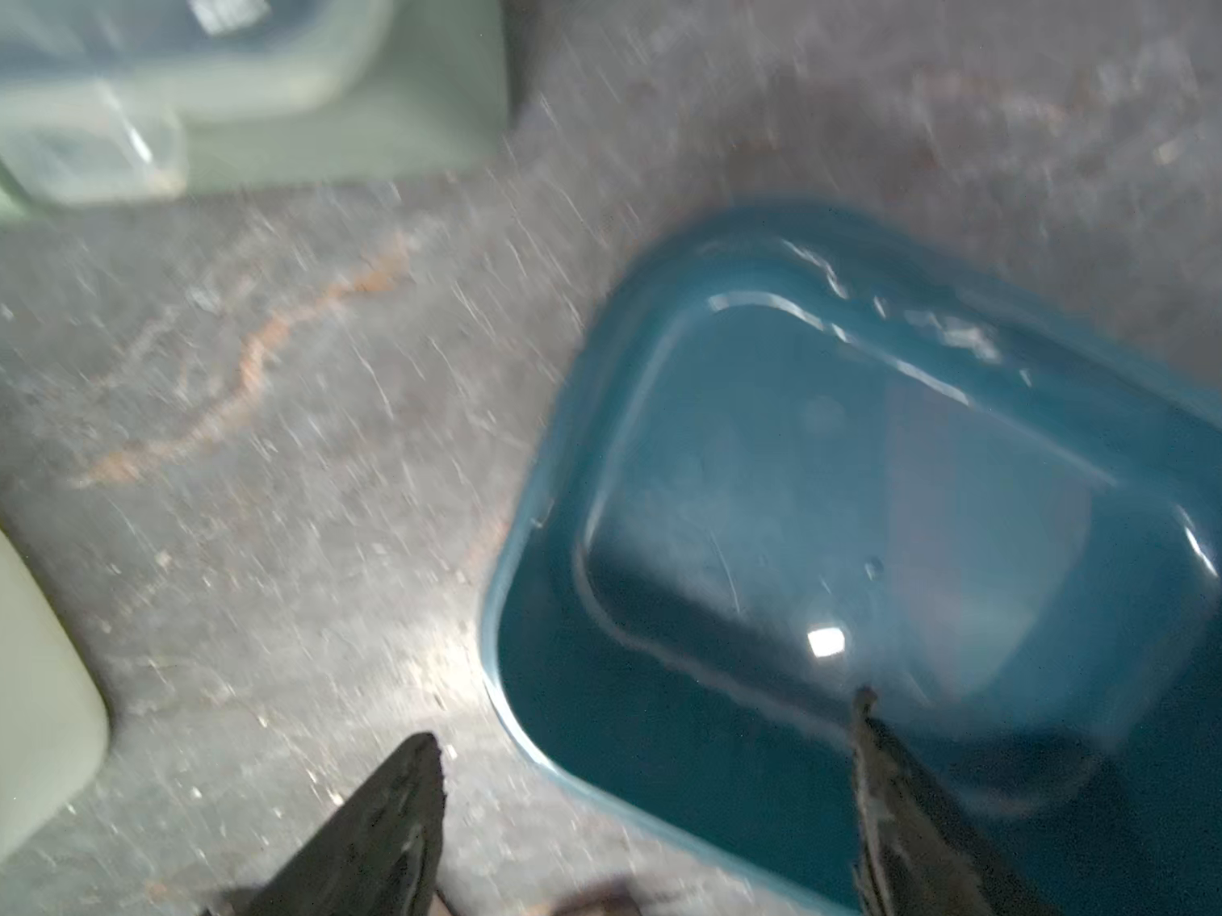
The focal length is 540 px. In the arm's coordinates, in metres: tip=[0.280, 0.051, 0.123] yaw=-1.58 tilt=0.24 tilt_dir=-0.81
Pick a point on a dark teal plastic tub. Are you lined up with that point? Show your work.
Dark teal plastic tub: at (864, 475)
Going straight down, the gripper lands at: (590, 522)
Gap right in the image ~ 0.104 m
Gap up in the image ~ 0.016 m
Image right, in the arm's axes = (cos(yaw), sin(yaw)) = (cos(-1.58), sin(-1.58)) = (-0.009, -1.000)
Image up, in the arm's axes = (-sin(yaw), cos(yaw)) = (1.000, -0.009)
Move = gap right * image right + gap up * image up = 0.104 * (-0.009, -1.000) + 0.016 * (1.000, -0.009) = (0.015, -0.104) m
Goal = tip + move = (0.280, 0.051) + (0.015, -0.104) = (0.295, -0.053) m
Length of the move = sqrt(0.015**2 + (-0.104)**2) = 0.105 m
Lined up (within 0.02 m)? 0.105 >= 0.02, so no
